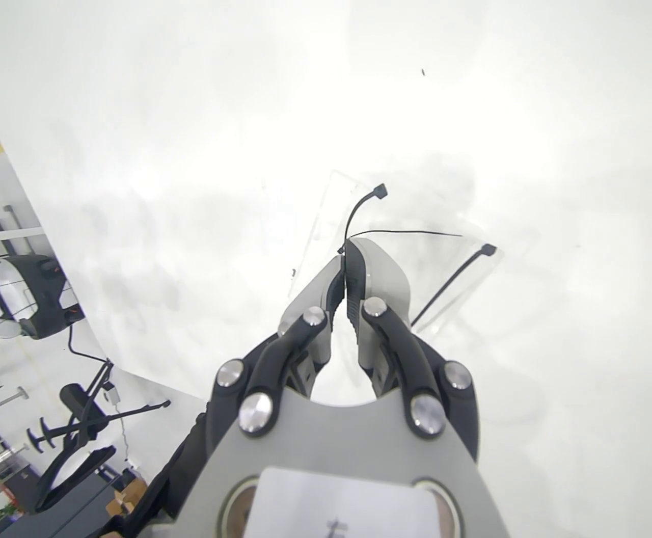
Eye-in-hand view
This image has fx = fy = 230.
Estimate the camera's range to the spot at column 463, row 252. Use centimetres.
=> 14.7 cm
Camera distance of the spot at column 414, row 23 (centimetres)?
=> 12.4 cm
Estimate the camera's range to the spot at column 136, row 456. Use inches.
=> 115.7 in
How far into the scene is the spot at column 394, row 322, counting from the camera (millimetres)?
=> 82 mm
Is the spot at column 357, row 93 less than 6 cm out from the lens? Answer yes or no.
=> no
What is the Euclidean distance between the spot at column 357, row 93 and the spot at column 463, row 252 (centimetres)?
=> 12.3 cm
